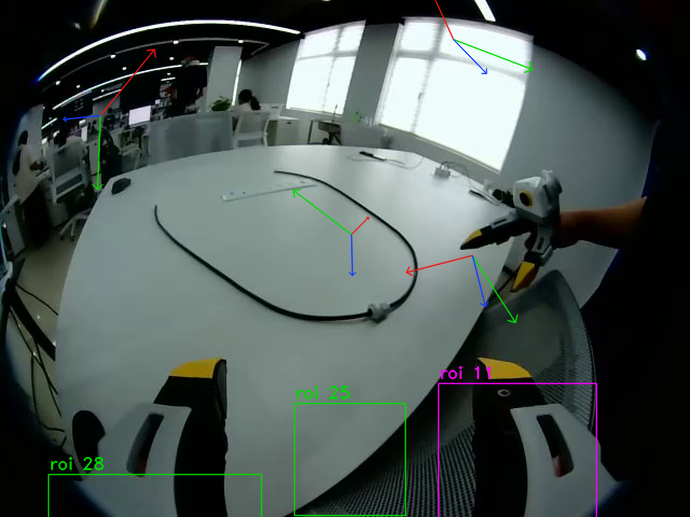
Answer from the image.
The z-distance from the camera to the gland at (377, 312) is 31 cm.
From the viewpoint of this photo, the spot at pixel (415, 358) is 27 cm away.
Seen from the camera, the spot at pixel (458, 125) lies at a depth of 212 cm.
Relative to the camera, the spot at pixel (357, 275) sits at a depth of 38 cm.
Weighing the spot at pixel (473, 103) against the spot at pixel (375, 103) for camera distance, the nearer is the spot at pixel (473, 103).
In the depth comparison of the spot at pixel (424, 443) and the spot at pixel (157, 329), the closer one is the spot at pixel (424, 443).
